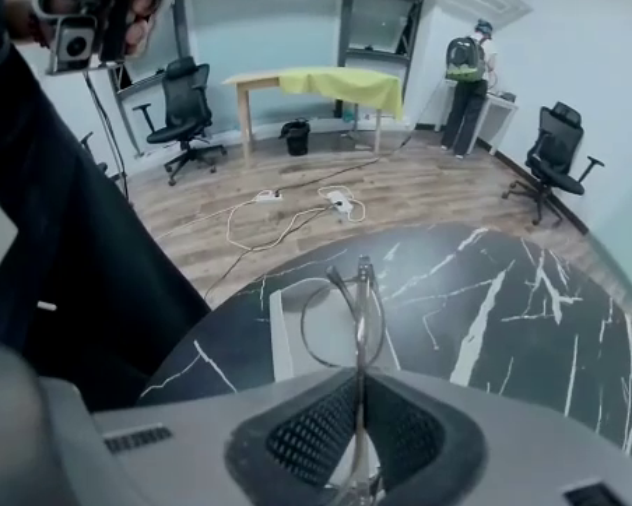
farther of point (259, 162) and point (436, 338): point (259, 162)
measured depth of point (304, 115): 2.5 m
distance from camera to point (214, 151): 2.2 m
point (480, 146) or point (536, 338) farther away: point (480, 146)
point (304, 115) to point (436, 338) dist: 3.0 m
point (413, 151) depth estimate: 2.1 m
